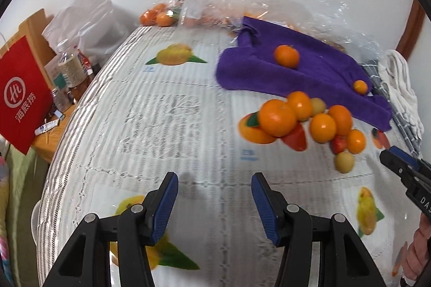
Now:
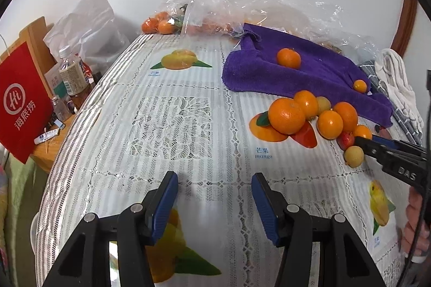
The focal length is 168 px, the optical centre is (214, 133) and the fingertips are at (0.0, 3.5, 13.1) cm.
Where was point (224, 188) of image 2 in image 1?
[207, 188]
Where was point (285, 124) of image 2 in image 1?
[274, 127]
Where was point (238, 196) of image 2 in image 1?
[220, 197]
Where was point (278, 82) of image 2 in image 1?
[272, 81]
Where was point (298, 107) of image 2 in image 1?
[289, 110]
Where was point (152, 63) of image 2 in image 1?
[147, 58]
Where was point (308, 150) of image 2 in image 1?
[297, 153]
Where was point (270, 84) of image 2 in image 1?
[264, 83]
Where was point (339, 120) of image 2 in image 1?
[333, 124]
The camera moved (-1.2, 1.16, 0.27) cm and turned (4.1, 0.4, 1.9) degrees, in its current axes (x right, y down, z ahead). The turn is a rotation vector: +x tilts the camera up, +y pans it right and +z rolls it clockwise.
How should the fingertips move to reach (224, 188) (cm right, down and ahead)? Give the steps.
Match in image 1: (207, 188)
Lens distortion: small
Without the rotation = (207, 188) rotated by (-4.1, -0.4, -1.9) degrees = (208, 202)
Disparity in x = 208 - 224 = -16 px
Pixels from centre = 208 - 214 = -6 px
Depth = (focal length * move right - pixels from centre * move ahead) / disparity = (168 * (-1.2) - (-6) * 0.27) / (-16) = (-201.6 - (-1.62)) / (-16) = -199.98 / (-16) = 12.5 cm
Right of the camera ≈ 0.7 cm
Down from the camera ≈ 4.3 cm
Offset = (right, down, depth) - fingertips = (0.7, 4.3, 12.5) - (0.0, 3.5, 13.1) = (0.7, 0.8, -0.6) cm
Between the fingers? yes
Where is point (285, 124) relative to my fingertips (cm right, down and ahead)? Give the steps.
Match in image 1: (274, 127)
Lens distortion: small
Without the rotation = (274, 127) rotated by (-4.1, -0.4, -1.9) degrees = (273, 137)
Disparity in y = 137 - 124 = 13 px
Pixels from centre = 137 - 133 = 4 px
Depth = (focal length * move down - pixels from centre * move ahead) / disparity = (168 * 1.16 - 4 * 0.27) / 13 = (194.88 - 1.08) / 13 = 193.8 / 13 = 14.9 cm
Right of the camera ≈ 6.7 cm
Down from the camera ≈ -0.8 cm
Offset = (right, down, depth) - fingertips = (6.7, -0.8, 14.9) - (0.0, 3.5, 13.1) = (6.7, -4.3, 1.8) cm
Between the fingers? no
